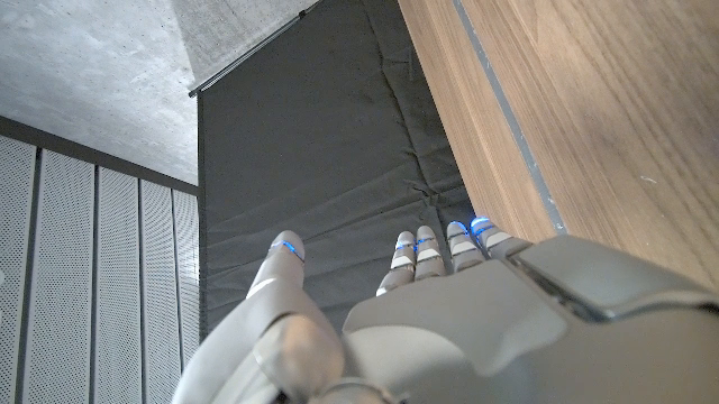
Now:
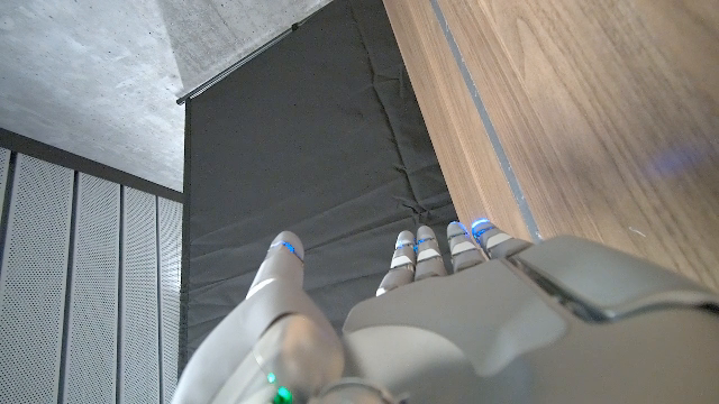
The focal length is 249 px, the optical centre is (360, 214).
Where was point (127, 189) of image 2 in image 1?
[144, 182]
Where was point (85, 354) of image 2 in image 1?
[112, 338]
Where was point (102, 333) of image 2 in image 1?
[127, 319]
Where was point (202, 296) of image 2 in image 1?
[220, 281]
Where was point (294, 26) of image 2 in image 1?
[302, 13]
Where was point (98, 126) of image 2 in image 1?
[115, 121]
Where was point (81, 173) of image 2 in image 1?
[101, 167]
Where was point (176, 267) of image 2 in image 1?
[193, 256]
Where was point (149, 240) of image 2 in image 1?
[167, 232]
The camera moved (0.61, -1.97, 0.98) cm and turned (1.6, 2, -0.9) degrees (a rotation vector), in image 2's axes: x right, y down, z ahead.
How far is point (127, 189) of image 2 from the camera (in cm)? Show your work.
In image 1: (144, 182)
Lens distortion: small
Without the rotation = (144, 182) rotated by (-1.6, -2, 0.9) degrees = (130, 185)
Disparity in y = 185 - 189 = -4 px, too small to triangulate
Depth: about 141.8 cm
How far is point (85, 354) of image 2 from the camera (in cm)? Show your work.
In image 1: (112, 338)
Lens distortion: small, but non-square pixels can throw off triangulation
Depth: about 107.9 cm
